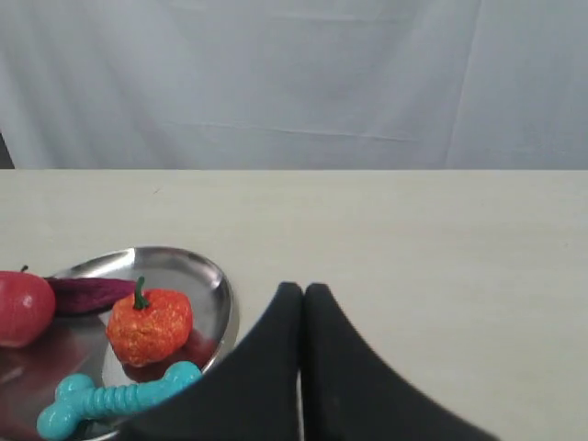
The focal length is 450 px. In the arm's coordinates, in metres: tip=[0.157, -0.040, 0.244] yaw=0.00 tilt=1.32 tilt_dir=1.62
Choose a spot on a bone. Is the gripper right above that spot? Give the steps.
Bone: pixel (115, 400)
Spot straight below the gripper: below the picture
Error right in the picture ≈ -0.179 m
Error up in the picture ≈ 0.135 m
Picture right, in the arm's axes = (cos(yaw), sin(yaw)) = (cos(0.00), sin(0.00)) = (1.000, 0.000)
Picture up, in the arm's axes = (-sin(yaw), cos(yaw)) = (0.000, 1.000)
Move = error right × picture right + error up × picture up = -0.179 × (1.000, 0.000) + 0.135 × (0.000, 1.000) = (-0.179, 0.135) m
Goal = tip + move = (0.157, -0.040) + (-0.179, 0.135) = (-0.022, 0.095) m
Length of the move = √((-0.179)² + 0.135²) = 0.224 m
Lined up (within 0.02 m)? 0.224 ≥ 0.02, so no
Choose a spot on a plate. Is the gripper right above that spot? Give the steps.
Plate: pixel (209, 277)
Spot straight below the gripper: below the picture
Error right in the picture ≈ -0.134 m
Error up in the picture ≈ 0.303 m
Picture right, in the arm's axes = (cos(yaw), sin(yaw)) = (cos(0.00), sin(0.00)) = (1.000, 0.000)
Picture up, in the arm's axes = (-sin(yaw), cos(yaw)) = (0.000, 1.000)
Move = error right × picture right + error up × picture up = -0.134 × (1.000, 0.000) + 0.303 × (0.000, 1.000) = (-0.134, 0.303) m
Goal = tip + move = (0.157, -0.040) + (-0.134, 0.303) = (0.023, 0.263) m
Length of the move = √((-0.134)² + 0.303²) = 0.331 m
Lined up (within 0.02 m)? 0.331 ≥ 0.02, so no
